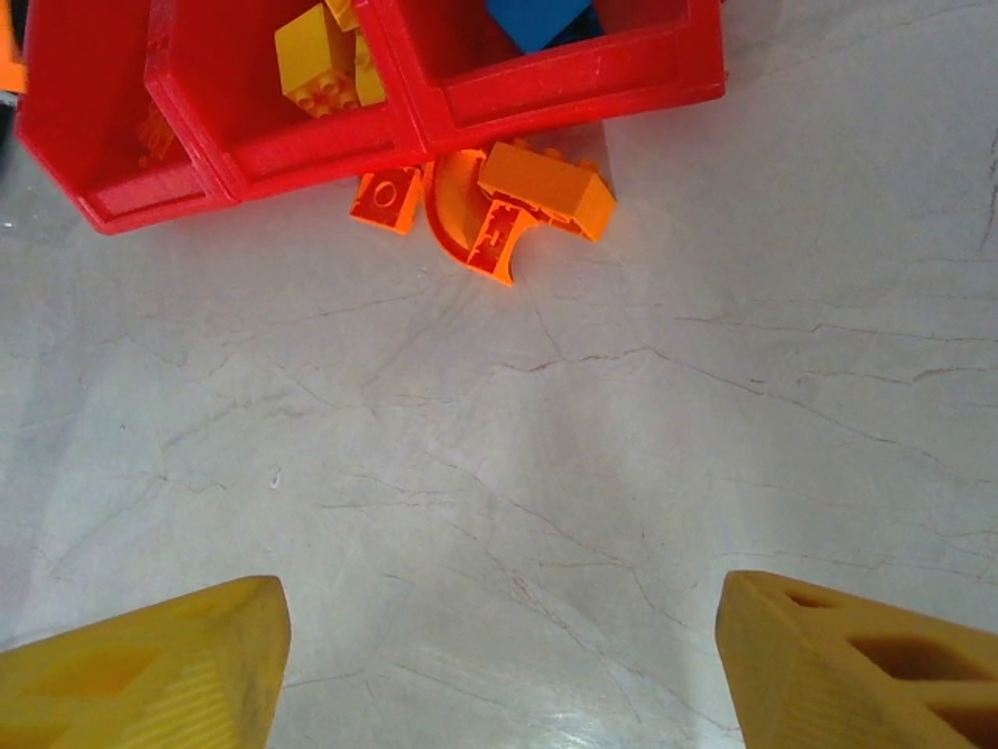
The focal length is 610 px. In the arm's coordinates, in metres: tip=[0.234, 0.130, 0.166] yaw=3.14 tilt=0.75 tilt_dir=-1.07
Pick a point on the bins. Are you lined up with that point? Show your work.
Bins: at (545, 86)
Where the gripper would land if lowered straight down: (672, 534)
Gap right in the picture ≈ -0.029 m
Gap up in the picture ≈ 0.170 m
Picture right, in the arm's axes = (cos(yaw), sin(yaw)) = (cos(3.14), sin(3.14)) = (-1.000, 0.002)
Picture up, in the arm's axes = (-sin(yaw), cos(yaw)) = (-0.002, -1.000)
Move = gap right · picture right + gap up · picture up = -0.029 · (-1.000, 0.002) + 0.170 · (-0.002, -1.000) = (0.029, -0.170) m
New position = tip + move = (0.234, 0.130) + (0.029, -0.170) = (0.263, -0.040) m
Length of the move = √(0.029² + (-0.170)²) = 0.172 m
Lined up (within 0.02 m)? 0.172 ≥ 0.02, so no
